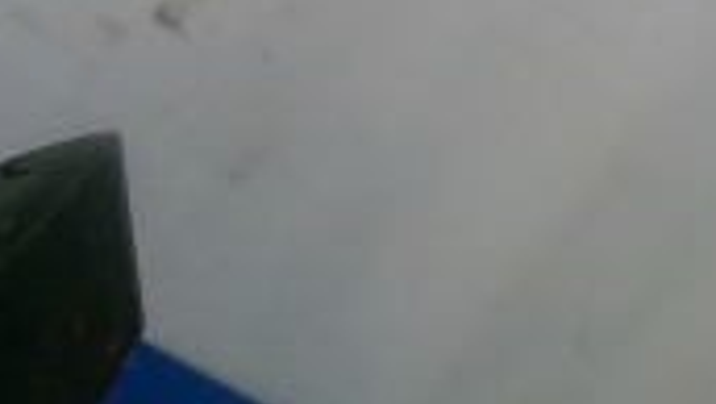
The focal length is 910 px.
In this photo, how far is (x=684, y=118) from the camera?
0.236m

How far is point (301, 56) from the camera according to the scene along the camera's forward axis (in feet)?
0.708

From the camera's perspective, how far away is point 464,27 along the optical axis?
218mm

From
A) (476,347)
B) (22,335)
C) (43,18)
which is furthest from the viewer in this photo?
(476,347)

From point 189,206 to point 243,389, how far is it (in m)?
0.053

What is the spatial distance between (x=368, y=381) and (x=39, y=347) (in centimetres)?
17.7

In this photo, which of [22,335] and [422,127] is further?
[422,127]

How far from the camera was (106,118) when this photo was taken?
216 mm

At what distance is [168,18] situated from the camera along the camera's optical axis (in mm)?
209

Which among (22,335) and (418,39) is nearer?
(22,335)

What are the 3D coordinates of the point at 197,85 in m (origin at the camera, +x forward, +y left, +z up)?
(0.215, 0.037, 0.028)

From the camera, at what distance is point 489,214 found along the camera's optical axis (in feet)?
0.782

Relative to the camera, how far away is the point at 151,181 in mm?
222

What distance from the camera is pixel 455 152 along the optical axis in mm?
230

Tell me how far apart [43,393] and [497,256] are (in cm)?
17.3

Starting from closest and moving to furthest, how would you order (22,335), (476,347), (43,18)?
(22,335) < (43,18) < (476,347)

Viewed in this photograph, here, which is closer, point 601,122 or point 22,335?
point 22,335

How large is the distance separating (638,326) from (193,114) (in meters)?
0.138

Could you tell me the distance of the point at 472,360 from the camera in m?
0.254

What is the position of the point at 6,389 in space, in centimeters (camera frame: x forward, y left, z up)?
(7.6, 2.8, -1.5)

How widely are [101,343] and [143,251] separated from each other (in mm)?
139

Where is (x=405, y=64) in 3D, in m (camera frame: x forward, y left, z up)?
(0.220, -0.012, 0.034)

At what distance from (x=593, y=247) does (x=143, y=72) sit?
0.126 meters
